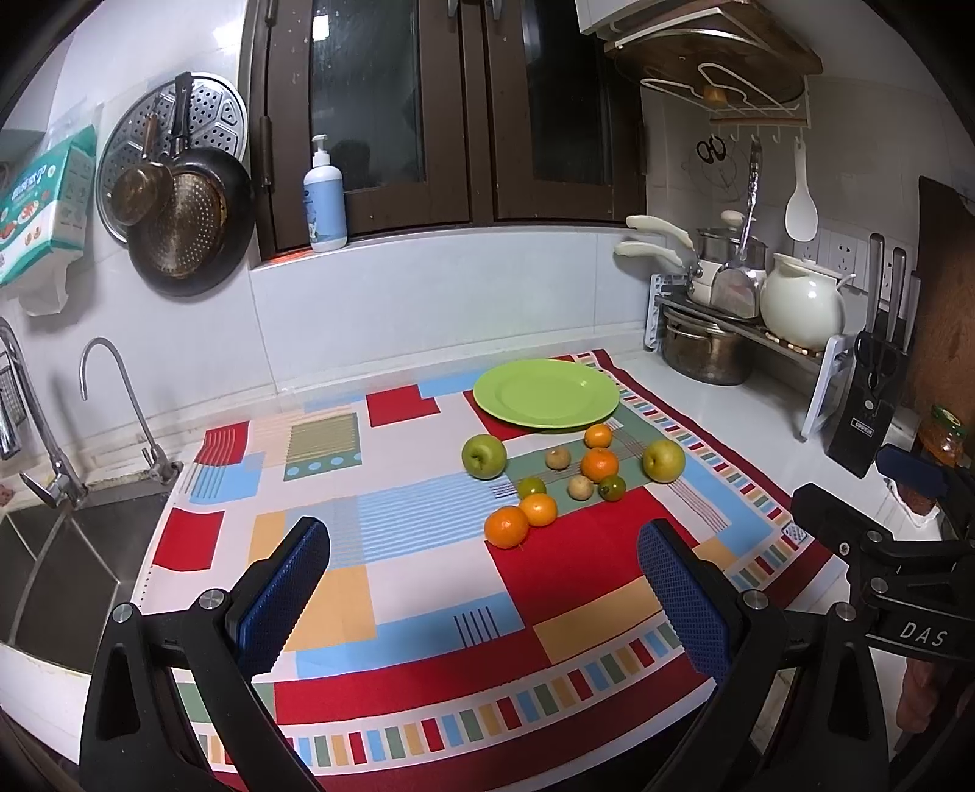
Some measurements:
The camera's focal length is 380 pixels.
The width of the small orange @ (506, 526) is 39 millimeters.
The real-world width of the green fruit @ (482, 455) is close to 48 millimeters.
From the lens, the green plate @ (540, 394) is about 576 millimeters away.
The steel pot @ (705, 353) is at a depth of 577 millimeters.
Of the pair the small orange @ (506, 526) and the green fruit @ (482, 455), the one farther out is the green fruit.
